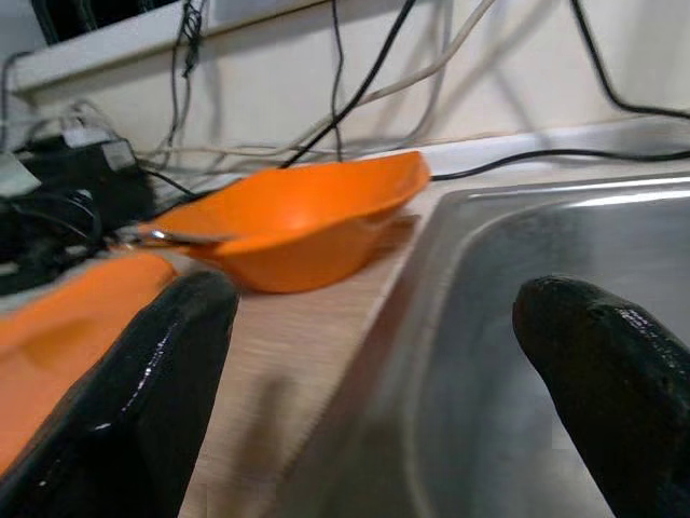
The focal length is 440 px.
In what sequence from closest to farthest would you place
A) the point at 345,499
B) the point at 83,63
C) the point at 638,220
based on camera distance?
the point at 345,499
the point at 638,220
the point at 83,63

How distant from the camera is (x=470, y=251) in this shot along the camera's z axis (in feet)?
1.01

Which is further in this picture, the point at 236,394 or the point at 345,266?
the point at 345,266

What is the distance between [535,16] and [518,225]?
7.90 inches

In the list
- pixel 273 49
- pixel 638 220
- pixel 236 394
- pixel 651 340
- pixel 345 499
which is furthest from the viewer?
pixel 273 49

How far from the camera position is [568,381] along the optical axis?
0.08m

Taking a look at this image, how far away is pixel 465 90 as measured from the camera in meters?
0.43

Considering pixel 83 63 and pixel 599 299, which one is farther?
pixel 83 63

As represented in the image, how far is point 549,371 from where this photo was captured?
0.293ft

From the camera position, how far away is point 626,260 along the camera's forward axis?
0.34m

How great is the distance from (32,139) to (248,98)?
34.9 centimetres

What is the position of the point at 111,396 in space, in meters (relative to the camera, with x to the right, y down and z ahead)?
(-0.032, 0.019, 0.058)

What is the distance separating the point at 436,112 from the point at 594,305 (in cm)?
41.1

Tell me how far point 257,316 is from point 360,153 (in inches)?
11.43

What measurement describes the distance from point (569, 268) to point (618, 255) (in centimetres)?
3.7

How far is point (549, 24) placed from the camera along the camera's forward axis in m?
0.39

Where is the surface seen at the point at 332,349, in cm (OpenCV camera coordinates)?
(-0.6, 4.6, 20.9)

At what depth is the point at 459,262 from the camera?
0.29 m

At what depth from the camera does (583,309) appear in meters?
0.08

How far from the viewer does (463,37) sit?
34.9cm

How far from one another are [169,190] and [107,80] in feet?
0.58

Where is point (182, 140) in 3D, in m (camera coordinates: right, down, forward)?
(-0.220, -0.152, 0.581)

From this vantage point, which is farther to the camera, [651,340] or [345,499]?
[345,499]
